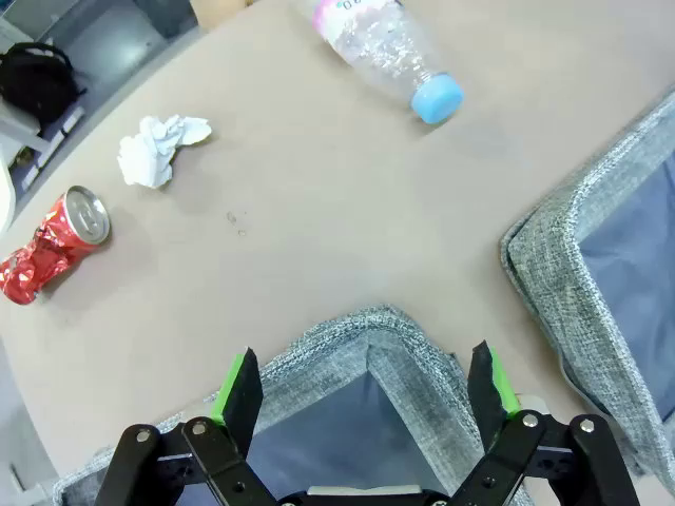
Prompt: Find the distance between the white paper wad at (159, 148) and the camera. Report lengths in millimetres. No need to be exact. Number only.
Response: 250

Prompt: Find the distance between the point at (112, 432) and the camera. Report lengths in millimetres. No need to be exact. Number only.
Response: 264

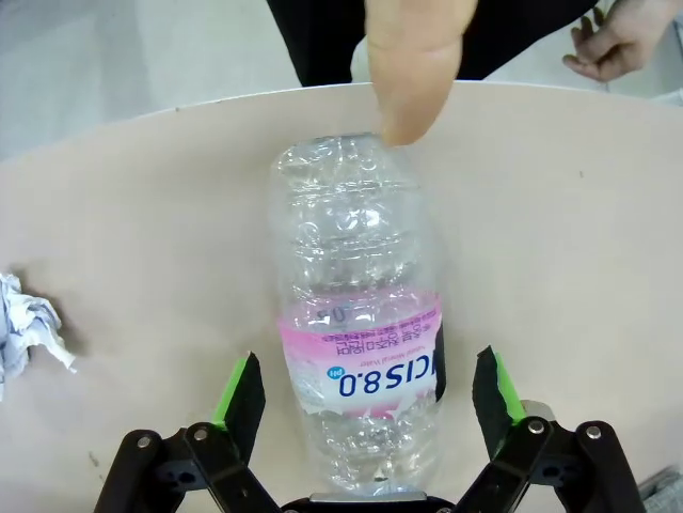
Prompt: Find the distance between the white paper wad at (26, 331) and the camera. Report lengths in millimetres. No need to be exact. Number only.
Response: 137

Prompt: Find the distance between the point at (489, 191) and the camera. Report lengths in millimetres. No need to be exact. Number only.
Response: 165

